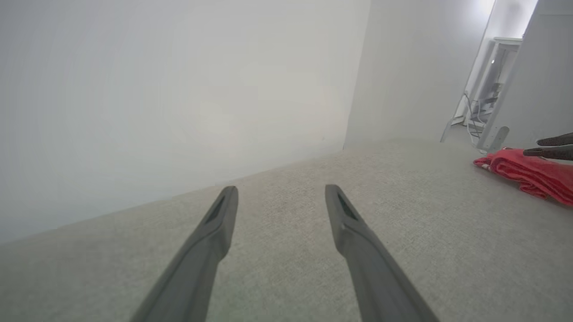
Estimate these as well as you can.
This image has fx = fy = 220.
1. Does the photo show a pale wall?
yes
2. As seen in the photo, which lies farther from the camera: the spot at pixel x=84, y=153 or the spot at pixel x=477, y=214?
spot at pixel x=84, y=153
